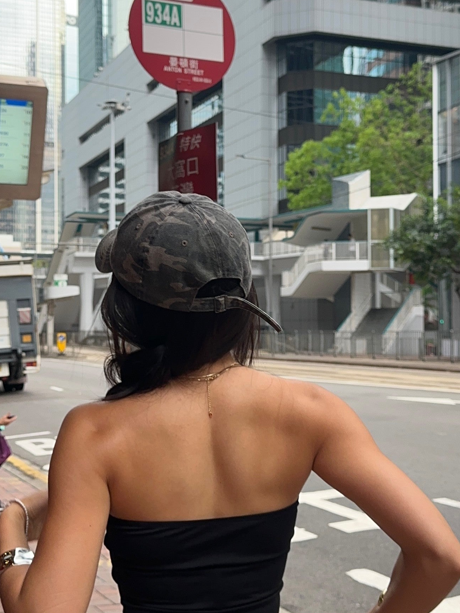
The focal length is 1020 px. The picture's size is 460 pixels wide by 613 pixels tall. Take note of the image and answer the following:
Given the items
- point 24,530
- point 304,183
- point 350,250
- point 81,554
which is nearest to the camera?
point 81,554

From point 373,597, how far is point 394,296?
136 ft

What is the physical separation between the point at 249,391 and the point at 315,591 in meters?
5.24

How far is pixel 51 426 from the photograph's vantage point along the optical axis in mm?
16665

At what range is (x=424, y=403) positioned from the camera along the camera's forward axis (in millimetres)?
17816

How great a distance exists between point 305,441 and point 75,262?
221 ft

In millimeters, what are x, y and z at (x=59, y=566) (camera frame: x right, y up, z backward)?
(-251, -382, -1500)

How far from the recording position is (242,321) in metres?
1.61

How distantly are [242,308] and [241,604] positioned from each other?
1.47 ft

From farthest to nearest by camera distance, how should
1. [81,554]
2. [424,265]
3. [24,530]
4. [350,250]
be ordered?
1. [350,250]
2. [424,265]
3. [24,530]
4. [81,554]

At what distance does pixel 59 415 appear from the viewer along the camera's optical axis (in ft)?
60.6

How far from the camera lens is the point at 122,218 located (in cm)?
143

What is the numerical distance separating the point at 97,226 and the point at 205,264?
71011mm

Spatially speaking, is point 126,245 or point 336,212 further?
point 336,212

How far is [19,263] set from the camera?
27.8m

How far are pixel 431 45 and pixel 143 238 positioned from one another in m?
71.6

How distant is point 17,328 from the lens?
25.4 meters

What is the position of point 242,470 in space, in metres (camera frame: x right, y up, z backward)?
(0.02, -0.24, -1.51)

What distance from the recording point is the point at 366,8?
6723 centimetres

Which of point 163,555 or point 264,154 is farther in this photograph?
point 264,154

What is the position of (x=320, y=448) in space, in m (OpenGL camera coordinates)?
(0.14, -0.21, -1.54)

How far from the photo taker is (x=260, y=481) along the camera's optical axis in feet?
5.00

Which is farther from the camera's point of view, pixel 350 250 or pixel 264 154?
pixel 264 154
